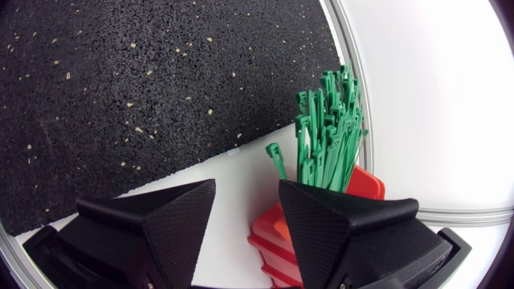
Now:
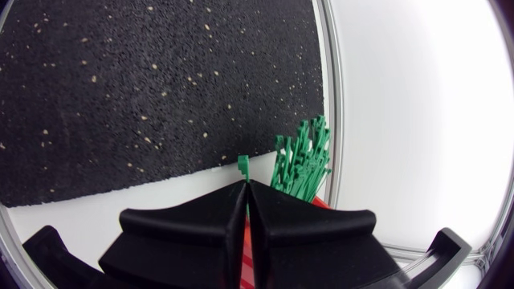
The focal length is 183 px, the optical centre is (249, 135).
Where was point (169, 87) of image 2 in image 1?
[154, 64]
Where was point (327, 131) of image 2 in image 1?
[355, 82]
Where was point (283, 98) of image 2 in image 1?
[296, 59]
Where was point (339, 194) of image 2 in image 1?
[374, 160]
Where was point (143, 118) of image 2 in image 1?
[129, 105]
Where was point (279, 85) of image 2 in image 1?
[287, 46]
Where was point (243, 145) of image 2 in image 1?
[261, 118]
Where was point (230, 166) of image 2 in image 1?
[250, 145]
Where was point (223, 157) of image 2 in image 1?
[239, 136]
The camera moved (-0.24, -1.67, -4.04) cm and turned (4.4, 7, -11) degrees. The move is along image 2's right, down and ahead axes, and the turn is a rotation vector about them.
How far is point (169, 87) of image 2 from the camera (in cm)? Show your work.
Same point in image 1: (154, 64)
Lens distortion: too large to triangulate
Depth ~ 16.1 cm
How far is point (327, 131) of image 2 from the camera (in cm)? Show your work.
Same point in image 1: (355, 82)
Lens distortion: too large to triangulate
Depth ~ 21.4 cm
